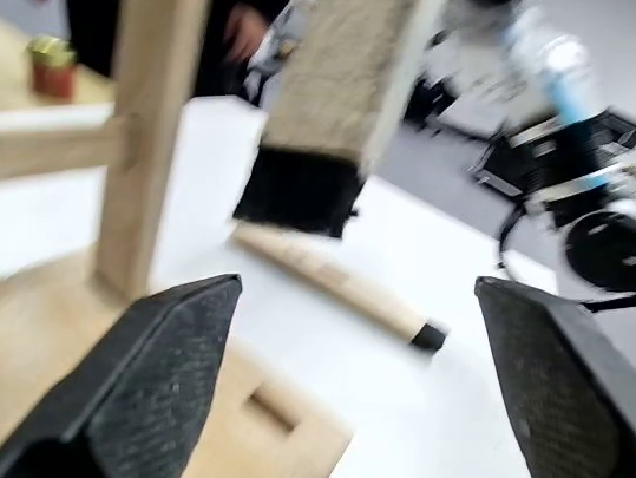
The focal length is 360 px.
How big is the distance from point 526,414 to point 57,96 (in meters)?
0.677

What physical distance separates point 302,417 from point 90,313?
0.162 m

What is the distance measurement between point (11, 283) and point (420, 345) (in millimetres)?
331

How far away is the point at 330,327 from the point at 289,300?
1.92 inches

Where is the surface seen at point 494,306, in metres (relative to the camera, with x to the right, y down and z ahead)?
(0.044, 0.017, 0.084)

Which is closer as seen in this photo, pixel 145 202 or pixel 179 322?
pixel 179 322

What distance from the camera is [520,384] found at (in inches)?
2.77

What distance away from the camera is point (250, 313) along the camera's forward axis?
32.4cm

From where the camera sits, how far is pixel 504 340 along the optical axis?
0.079 meters

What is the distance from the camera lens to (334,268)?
0.397 metres

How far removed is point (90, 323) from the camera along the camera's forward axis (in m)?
0.248

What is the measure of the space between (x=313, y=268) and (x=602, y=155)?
0.280m

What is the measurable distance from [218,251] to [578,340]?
35.4cm

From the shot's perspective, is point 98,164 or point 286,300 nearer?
point 98,164

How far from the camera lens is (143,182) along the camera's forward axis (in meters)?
0.230

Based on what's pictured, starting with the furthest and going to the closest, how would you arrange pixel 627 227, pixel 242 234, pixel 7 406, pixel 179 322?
pixel 242 234
pixel 627 227
pixel 7 406
pixel 179 322

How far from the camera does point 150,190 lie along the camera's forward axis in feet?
0.764

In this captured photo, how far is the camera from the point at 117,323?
0.221ft

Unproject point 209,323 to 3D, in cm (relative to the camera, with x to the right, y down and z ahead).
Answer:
(-2.4, 1.9, 8.3)

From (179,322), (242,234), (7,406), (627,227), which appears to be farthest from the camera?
(242,234)

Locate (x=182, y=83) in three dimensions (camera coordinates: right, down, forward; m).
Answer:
(-0.074, -0.086, 0.208)

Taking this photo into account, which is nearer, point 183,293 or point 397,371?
point 183,293

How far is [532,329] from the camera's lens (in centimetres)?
6.6
